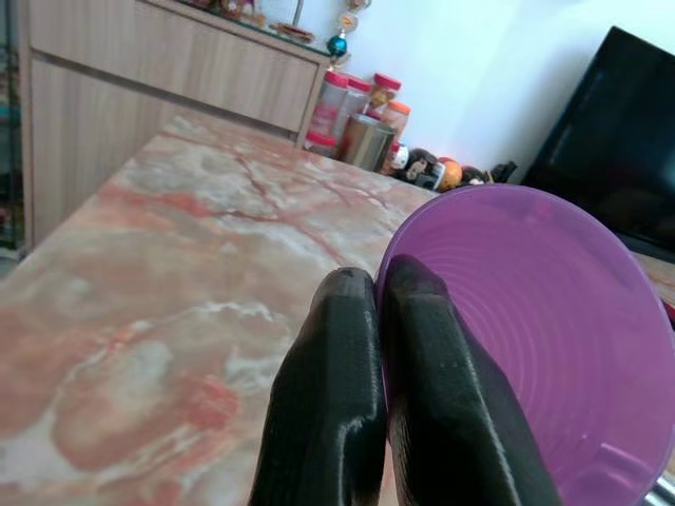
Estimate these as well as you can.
The actual distance between pixel 637,274 and pixel 31,344 is close to 31.6 centimetres.
In camera coordinates, pixel 31,344 has a depth of 26.5 centimetres.
The segment joining pixel 148,59 and pixel 212,80 has a length of 12.7 centimetres.
The distance between the lens and pixel 148,59 is 84.5 centimetres.
